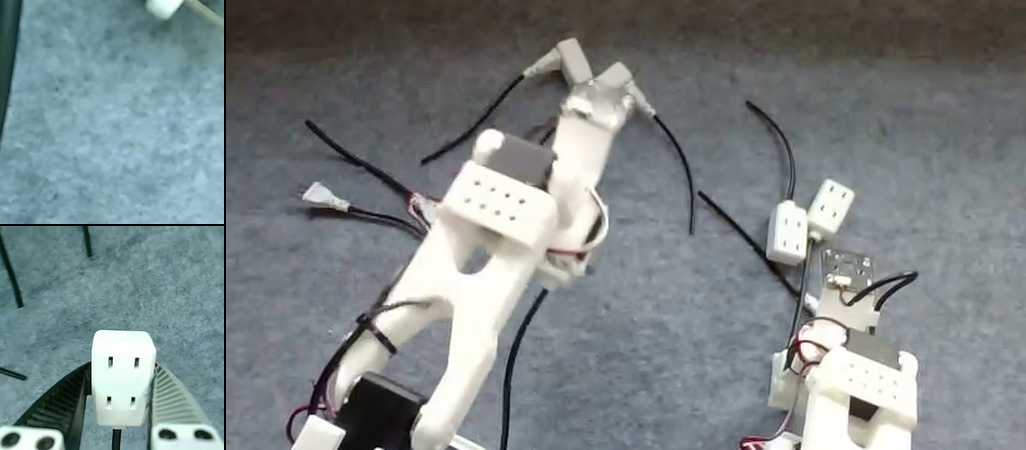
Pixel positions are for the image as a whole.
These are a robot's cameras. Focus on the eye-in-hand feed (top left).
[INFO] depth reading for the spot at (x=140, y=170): 0.111 metres
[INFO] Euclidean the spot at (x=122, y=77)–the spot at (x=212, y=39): 0.021 metres
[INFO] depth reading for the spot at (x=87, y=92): 0.104 metres
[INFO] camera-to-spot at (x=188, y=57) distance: 0.104 metres
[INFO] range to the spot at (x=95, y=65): 0.103 metres
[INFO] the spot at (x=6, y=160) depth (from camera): 0.108 metres
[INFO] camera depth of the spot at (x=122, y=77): 0.104 metres
